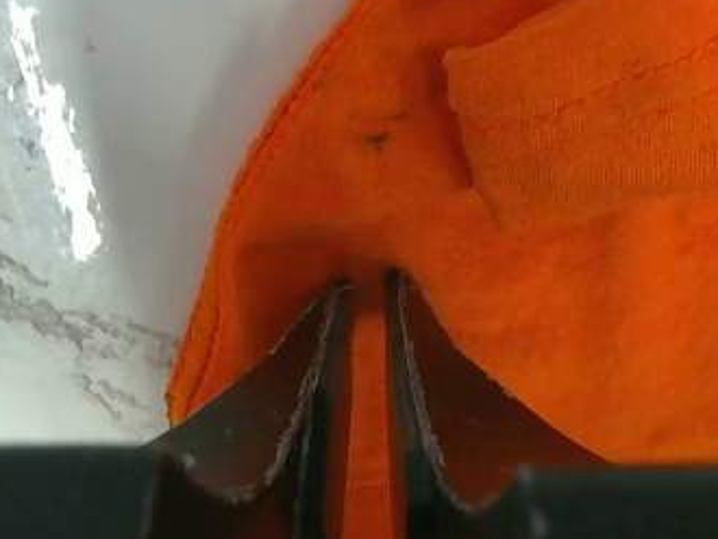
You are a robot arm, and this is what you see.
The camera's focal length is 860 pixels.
<question>Operator check: the orange cloth at (692, 103) left or right of TCP? Reply in plain English.</question>
<answer>Relative to the gripper, the orange cloth at (692, 103) is on the right.</answer>
